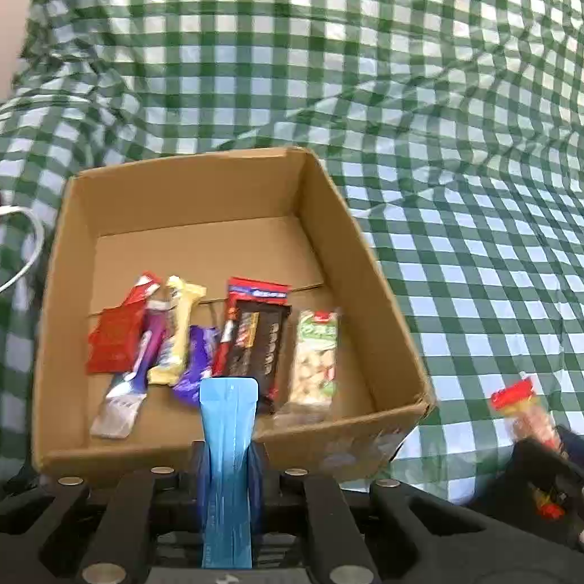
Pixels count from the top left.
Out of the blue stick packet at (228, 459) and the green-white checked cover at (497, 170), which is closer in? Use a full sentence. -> Comparing the blue stick packet at (228, 459) and the green-white checked cover at (497, 170), the smaller distance from the camera belongs to the blue stick packet.
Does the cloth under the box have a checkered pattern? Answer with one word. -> Yes
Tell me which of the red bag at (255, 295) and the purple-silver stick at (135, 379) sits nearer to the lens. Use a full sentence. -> In this photo, of the red bag at (255, 295) and the purple-silver stick at (135, 379), the one closer to the camera is the purple-silver stick.
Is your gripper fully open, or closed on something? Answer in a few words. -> Closed on a blue packet
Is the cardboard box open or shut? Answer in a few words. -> It is open
